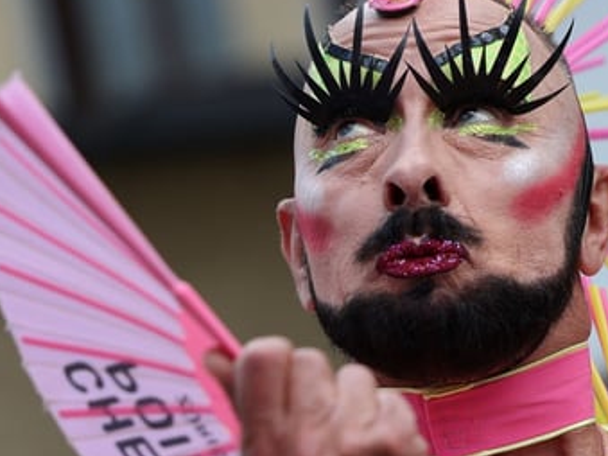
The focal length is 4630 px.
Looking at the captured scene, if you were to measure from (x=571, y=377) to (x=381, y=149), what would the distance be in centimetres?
38

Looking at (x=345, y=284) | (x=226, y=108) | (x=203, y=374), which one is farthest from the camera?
(x=226, y=108)

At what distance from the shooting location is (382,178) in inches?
190

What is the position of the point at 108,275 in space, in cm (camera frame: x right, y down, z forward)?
(-17, 4, 415)

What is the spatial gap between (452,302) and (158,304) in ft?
2.36

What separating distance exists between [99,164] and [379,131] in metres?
15.3

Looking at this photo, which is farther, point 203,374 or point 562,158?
point 562,158

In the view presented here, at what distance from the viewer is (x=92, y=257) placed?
163 inches

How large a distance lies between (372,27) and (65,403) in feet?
3.28

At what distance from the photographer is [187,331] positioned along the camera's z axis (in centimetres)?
408

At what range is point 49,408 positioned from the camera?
4170 mm

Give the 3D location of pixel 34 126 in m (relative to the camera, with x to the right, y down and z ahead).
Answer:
(-0.24, -0.09, 4.06)

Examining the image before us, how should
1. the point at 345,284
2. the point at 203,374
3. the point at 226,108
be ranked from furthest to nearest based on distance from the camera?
the point at 226,108 → the point at 345,284 → the point at 203,374

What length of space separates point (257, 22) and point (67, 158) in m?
16.3

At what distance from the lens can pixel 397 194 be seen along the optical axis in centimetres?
479

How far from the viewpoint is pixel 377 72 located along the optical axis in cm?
495

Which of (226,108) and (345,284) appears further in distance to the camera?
(226,108)

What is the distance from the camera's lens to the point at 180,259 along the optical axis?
20.4 m

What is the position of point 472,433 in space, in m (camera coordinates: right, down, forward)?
(0.18, 0.22, 4.97)

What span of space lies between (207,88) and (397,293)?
15325 millimetres

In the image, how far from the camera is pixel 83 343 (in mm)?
4219

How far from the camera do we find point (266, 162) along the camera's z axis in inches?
798
